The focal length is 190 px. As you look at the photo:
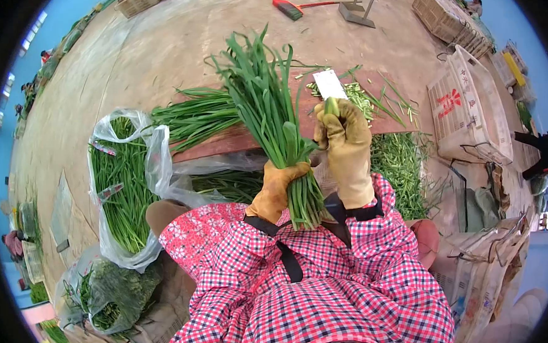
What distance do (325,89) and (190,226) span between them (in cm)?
57.5

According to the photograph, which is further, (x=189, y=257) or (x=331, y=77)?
(x=331, y=77)

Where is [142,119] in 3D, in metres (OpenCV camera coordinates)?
(-0.494, -0.201, 0.576)

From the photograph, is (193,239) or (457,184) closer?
(193,239)

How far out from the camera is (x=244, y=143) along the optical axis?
0.58 meters

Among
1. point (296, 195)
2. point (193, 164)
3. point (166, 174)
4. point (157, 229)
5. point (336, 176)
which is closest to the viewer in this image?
point (336, 176)

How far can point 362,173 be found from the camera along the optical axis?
253 mm

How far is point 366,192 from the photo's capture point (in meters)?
0.26

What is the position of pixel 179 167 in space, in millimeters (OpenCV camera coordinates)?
(-347, -18, 643)

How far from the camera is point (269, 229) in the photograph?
366 millimetres

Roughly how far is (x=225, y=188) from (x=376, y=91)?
2.316ft

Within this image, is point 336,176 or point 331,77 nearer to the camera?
point 336,176

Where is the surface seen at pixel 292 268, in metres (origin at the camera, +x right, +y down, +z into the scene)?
(0.039, 0.209, 0.377)

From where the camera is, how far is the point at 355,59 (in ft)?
3.42

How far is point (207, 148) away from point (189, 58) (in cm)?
94.3

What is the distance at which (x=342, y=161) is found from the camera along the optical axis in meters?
0.24

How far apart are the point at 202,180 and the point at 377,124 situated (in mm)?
720

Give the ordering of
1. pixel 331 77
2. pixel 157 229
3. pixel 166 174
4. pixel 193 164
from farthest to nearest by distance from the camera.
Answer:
pixel 193 164
pixel 331 77
pixel 166 174
pixel 157 229

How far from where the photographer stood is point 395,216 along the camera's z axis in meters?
0.30

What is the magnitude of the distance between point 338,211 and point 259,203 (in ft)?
0.48

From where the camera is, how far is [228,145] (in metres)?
0.58

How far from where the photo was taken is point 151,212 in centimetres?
42.6

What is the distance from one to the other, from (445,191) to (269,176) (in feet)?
4.17
